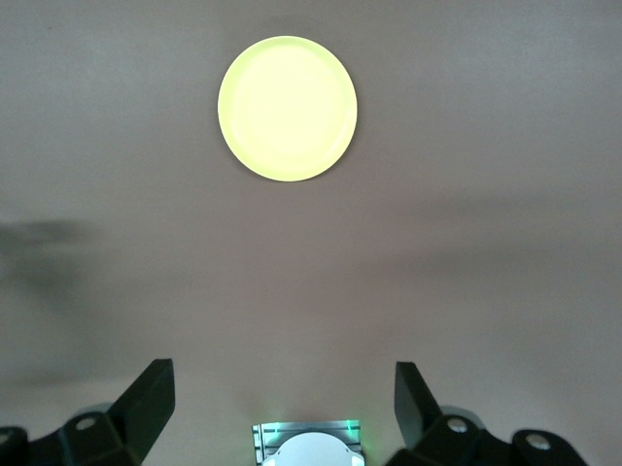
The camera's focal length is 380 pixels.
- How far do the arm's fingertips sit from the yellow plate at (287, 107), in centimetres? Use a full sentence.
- The separation between the fingertips and the yellow plate at (287, 107) measures 41.8 centimetres.
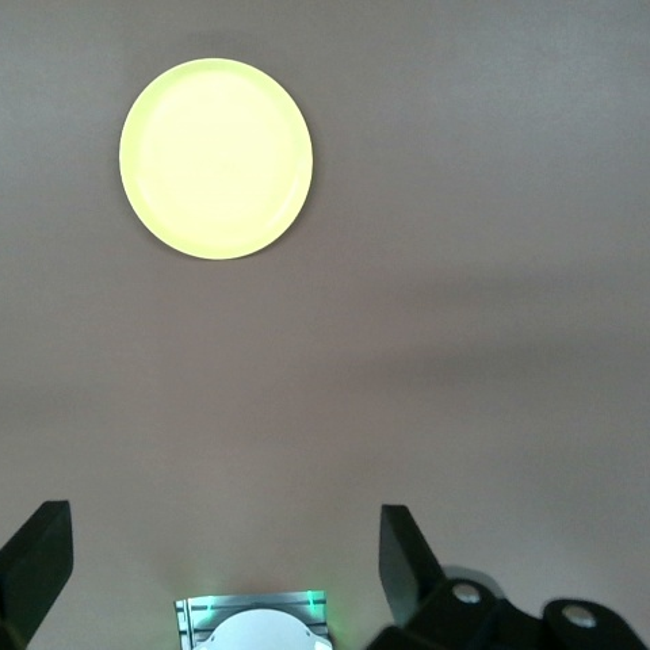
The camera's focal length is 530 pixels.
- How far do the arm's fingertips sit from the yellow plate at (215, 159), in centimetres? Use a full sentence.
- The separation between the fingertips and the yellow plate at (215, 159) measures 41.8 centimetres.
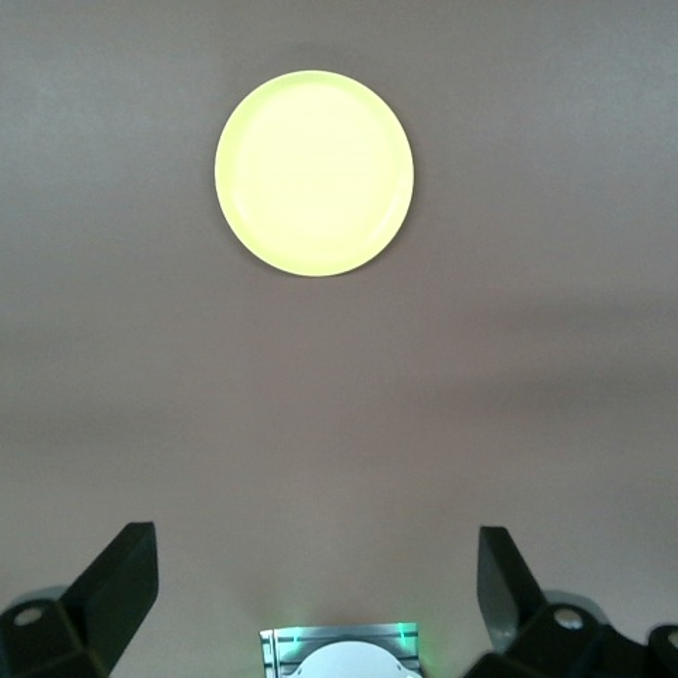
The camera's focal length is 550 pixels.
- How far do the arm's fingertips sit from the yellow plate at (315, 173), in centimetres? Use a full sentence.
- The separation between the fingertips and the yellow plate at (315, 173) measures 42.1 centimetres.
